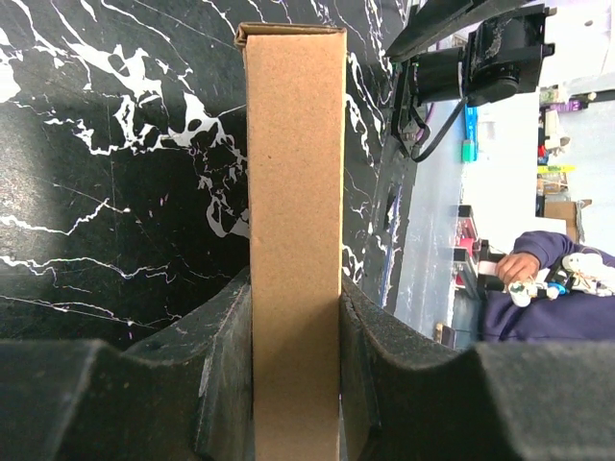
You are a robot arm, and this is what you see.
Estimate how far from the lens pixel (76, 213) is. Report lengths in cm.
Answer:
The depth is 13.8 cm.
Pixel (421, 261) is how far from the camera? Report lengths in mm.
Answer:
Somewhere near 586 mm.
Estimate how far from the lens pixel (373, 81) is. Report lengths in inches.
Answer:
Depth: 15.1 in.
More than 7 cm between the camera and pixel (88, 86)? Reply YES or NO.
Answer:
YES
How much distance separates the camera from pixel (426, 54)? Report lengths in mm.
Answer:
Close to 464 mm.
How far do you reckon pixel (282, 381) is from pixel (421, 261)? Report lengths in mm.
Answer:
It comes to 504 mm.
